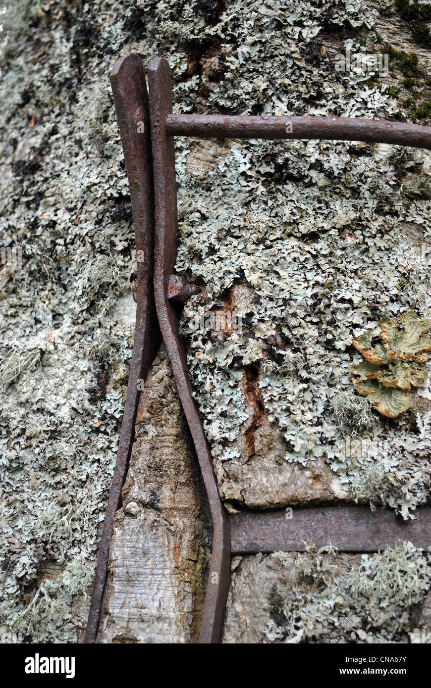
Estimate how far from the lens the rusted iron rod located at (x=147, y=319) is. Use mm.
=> 325
